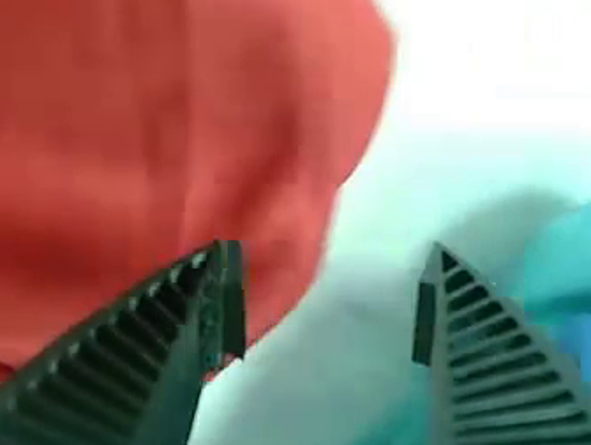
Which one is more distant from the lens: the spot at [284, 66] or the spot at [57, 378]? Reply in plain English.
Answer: It's the spot at [284, 66].
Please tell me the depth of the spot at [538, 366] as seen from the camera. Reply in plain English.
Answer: It's roughly 10.0 centimetres from the lens.
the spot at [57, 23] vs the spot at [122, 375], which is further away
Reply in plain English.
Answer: Farther: the spot at [57, 23]
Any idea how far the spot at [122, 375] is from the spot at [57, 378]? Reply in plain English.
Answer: 0.8 centimetres
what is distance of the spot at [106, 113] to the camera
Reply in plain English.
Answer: Depth: 14.8 centimetres.
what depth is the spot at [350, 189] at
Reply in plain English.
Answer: Close to 16.1 centimetres.
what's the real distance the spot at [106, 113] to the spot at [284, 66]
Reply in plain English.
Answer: The distance is about 3.5 centimetres.
